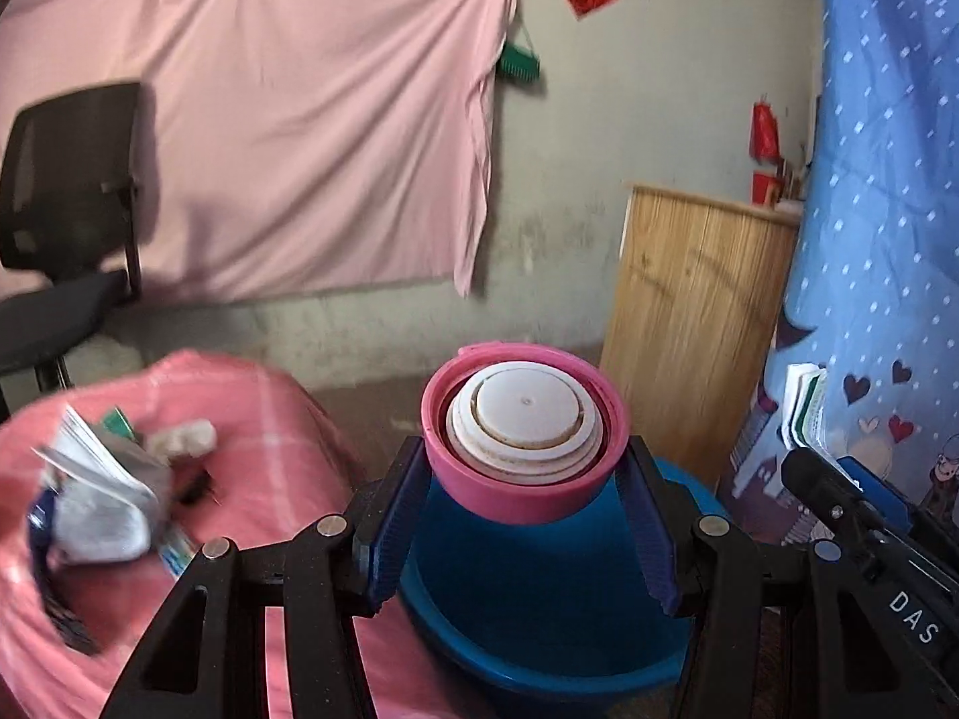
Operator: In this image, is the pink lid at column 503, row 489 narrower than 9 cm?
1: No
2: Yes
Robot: 2
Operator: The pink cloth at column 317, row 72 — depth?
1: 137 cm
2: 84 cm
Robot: 2
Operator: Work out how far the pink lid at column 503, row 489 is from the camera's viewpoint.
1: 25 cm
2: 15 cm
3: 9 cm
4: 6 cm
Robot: 3
